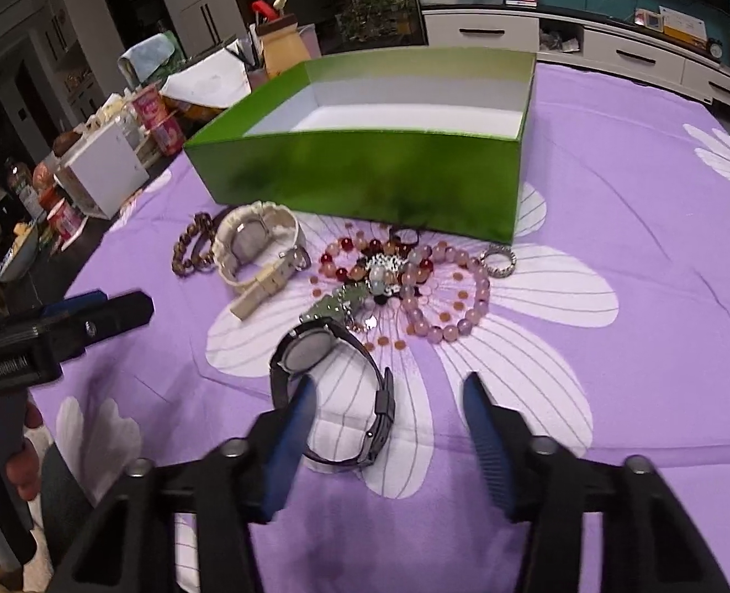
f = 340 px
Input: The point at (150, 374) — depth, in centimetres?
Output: I'd say 20.6 centimetres.
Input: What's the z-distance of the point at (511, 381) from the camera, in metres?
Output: 0.149 metres.
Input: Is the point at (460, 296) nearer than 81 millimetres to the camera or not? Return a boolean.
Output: false
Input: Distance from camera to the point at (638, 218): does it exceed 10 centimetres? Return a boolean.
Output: true
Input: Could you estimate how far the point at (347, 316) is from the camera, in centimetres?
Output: 18.6 centimetres from the camera.
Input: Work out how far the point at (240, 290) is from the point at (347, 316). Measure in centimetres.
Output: Just about 7.8 centimetres.
